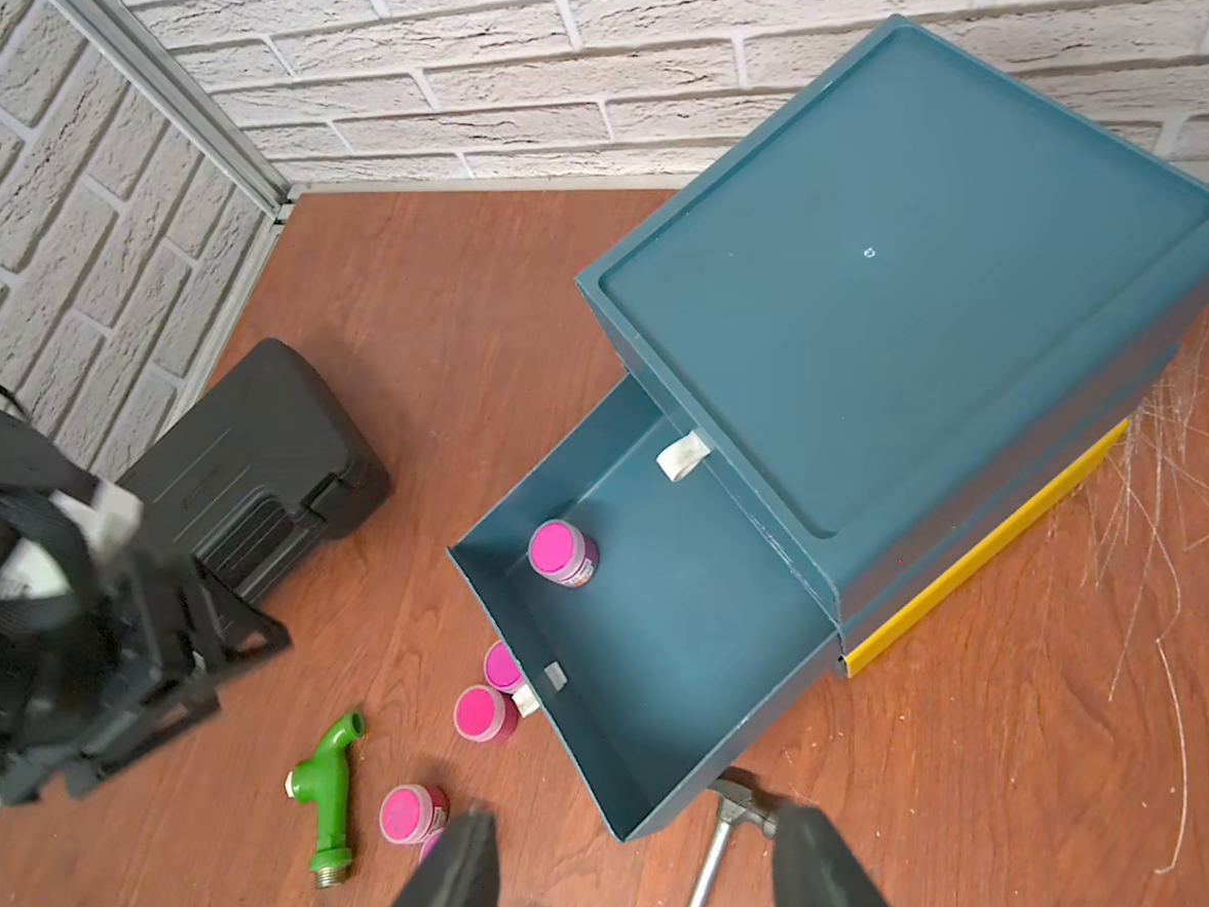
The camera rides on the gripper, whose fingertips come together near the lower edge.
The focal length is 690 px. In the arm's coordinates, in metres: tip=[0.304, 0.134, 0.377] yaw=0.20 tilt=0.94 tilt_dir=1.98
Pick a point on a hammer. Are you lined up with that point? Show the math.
Hammer: at (745, 807)
Where the gripper would land, going straight down: (810, 828)
Offset right in the picture ≈ -0.037 m
Offset up in the picture ≈ 0.010 m
Picture right, in the arm's axes = (cos(yaw), sin(yaw)) = (cos(0.20), sin(0.20)) = (0.980, 0.199)
Picture up, in the arm's axes = (-sin(yaw), cos(yaw)) = (-0.199, 0.980)
Move = offset right * picture right + offset up * picture up = -0.037 * (0.980, 0.199) + 0.010 * (-0.199, 0.980) = (-0.038, 0.002) m
Goal = tip + move = (0.304, 0.134) + (-0.038, 0.002) = (0.266, 0.136) m
Distance to move = sqrt((-0.038)^2 + 0.002^2) = 0.038 m
Lined up (within 0.02 m)? 0.038 >= 0.02, so no
